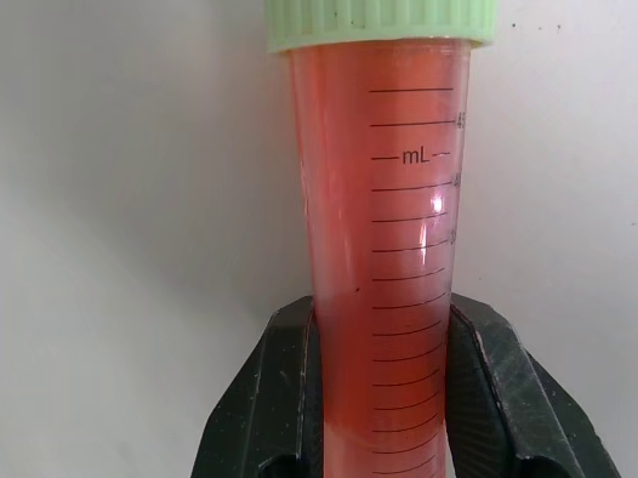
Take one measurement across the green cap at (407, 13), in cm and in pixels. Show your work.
Real span ≈ 3.2 cm
Opposite edges: (267, 13), (495, 13)
Span in the image = 495 - 267 = 228 px
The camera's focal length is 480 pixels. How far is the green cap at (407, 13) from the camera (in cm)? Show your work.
Depth = focal length × real span / span in the image = 480 × 3.2 / 228 = 6.7 cm
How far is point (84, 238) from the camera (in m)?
0.098
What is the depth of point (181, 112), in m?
0.088
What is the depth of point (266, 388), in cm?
6.9
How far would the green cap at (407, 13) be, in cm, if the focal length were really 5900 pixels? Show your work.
Depth = focal length × real span / span in the image = 5900 × 3.2 / 228 = 82.8 cm
